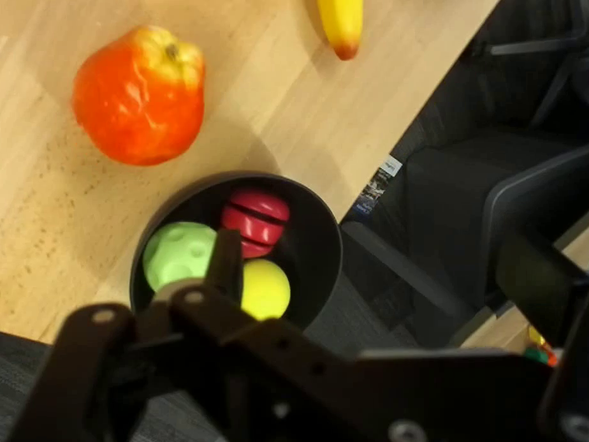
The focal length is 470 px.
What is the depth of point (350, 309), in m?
1.52
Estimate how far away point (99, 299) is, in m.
0.39
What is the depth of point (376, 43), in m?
0.41
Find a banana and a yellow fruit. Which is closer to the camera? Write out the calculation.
Banana: at (348, 40), depth ≈ 36.3 cm
Yellow fruit: at (266, 286), depth ≈ 40.3 cm
Comparison: 36.3 < 40.3
Answer: banana
